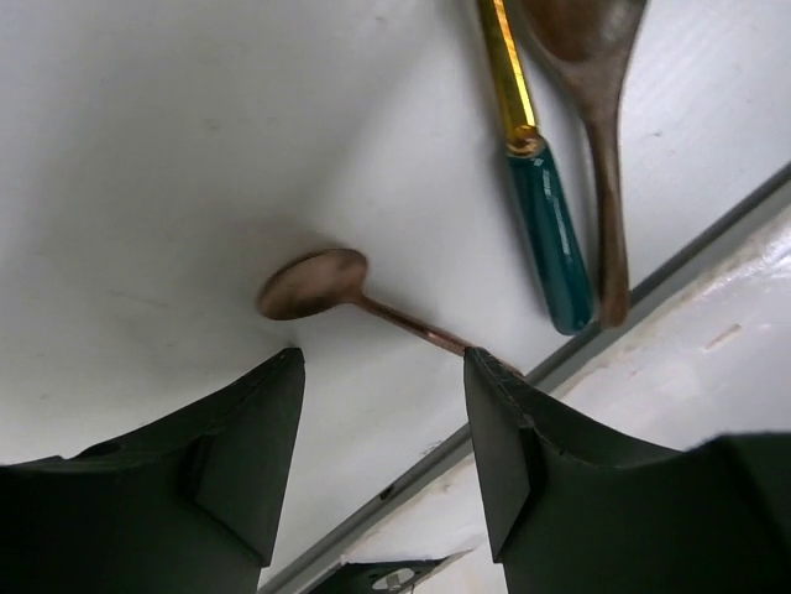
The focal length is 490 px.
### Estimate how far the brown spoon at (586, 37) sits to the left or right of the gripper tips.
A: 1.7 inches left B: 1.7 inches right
B

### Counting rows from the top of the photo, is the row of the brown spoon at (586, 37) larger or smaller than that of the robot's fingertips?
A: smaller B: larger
A

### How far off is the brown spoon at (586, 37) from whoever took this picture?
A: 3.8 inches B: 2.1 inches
A

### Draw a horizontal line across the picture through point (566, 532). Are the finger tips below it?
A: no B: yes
A

